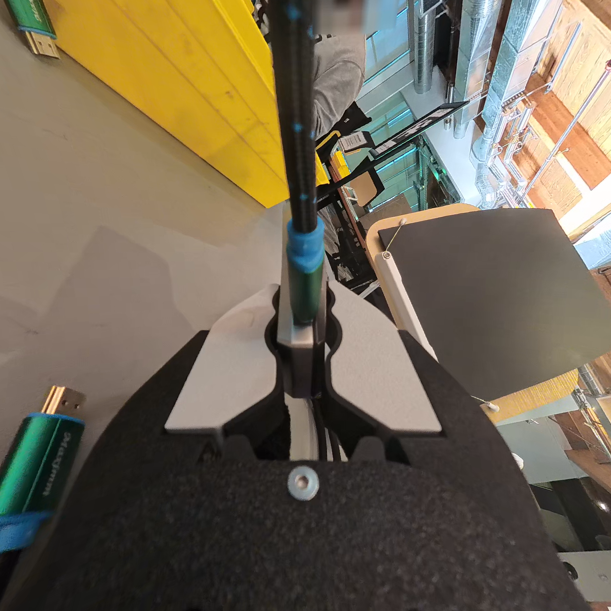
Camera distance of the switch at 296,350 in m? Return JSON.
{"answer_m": 0.087}
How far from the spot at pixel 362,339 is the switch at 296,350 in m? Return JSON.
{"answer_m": 0.023}
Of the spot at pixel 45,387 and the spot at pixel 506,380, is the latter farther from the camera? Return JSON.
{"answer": true}
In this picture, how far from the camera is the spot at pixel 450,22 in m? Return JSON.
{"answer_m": 4.243}
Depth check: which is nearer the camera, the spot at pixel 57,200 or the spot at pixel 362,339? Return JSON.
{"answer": "spot at pixel 362,339"}
